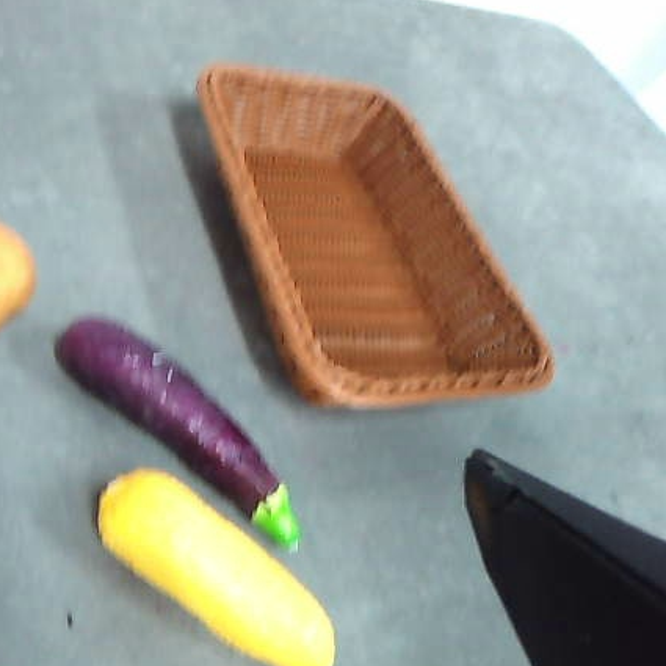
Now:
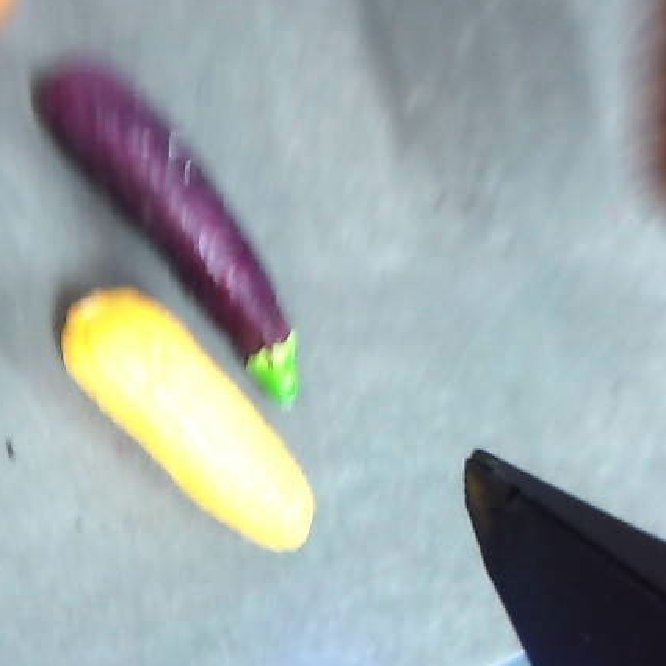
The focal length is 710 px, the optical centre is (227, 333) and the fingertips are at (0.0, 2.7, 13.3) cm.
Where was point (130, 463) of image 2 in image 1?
[171, 621]
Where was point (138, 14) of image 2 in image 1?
[123, 284]
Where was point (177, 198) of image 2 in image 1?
[167, 395]
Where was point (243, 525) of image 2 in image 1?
[273, 654]
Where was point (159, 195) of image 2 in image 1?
[151, 395]
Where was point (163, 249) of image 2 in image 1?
[168, 443]
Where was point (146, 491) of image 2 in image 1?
[188, 645]
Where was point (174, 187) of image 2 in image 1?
[163, 387]
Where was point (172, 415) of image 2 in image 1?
[189, 557]
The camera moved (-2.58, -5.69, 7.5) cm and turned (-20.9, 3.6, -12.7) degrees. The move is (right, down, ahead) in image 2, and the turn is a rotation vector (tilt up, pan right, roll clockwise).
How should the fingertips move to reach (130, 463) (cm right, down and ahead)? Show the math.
Same point in image 1: (171, 621)
Lens distortion: small
Without the rotation = (171, 621) rotated by (20.9, -3.6, 12.7) degrees = (101, 328)
Disparity in y = 328 - 463 = -135 px
Pixels from centre = 328 - 333 = -5 px
Depth = (focal length * move down - pixels from centre * move ahead) / disparity = (710 * (-5.69) - (-5) * 7.5) / (-135) = (-4039.9 - (-37.5)) / (-135) = -4002.4 / (-135) = 29.6 cm
Right of the camera = (x - centre x) * depth / focal length = (130 - 227) * 29.6 / 710 = -4.0 cm
Down from the camera = (y - centre y) * depth / focal length = (463 - 333) * 29.6 / 710 = 5.4 cm
From the fingertips = (right, down, depth) - fingertips = (-4.0, 5.4, 29.6) - (0.0, 2.7, 13.3) = (-4.0, 2.7, 16.3) cm
Would the fingertips close on that exact spot? no
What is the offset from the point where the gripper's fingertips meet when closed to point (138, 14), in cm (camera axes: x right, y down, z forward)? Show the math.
Same point in image 1: (123, 284)
Lens distortion: small
Without the rotation = (123, 284) rotated by (20.9, -3.6, 12.7) degrees = (109, -27)
Disparity in y = -27 - 14 = -41 px
Pixels from centre = -27 - 333 = -360 px
Depth = (focal length * move down - pixels from centre * move ahead) / disparity = (710 * (-5.69) - (-360) * 7.5) / (-41) = (-4039.9 - (-2700)) / (-41) = -1339.9 / (-41) = 32.7 cm
Right of the camera = (x - centre x) * depth / focal length = (138 - 227) * 32.7 / 710 = -4.1 cm
Down from the camera = (y - centre y) * depth / focal length = (14 - 333) * 32.7 / 710 = -14.7 cm
From the fingertips = (right, down, depth) - fingertips = (-4.1, -14.7, 32.7) - (0.0, 2.7, 13.3) = (-4.1, -17.4, 19.4) cm
Would the fingertips close on that exact spot? no
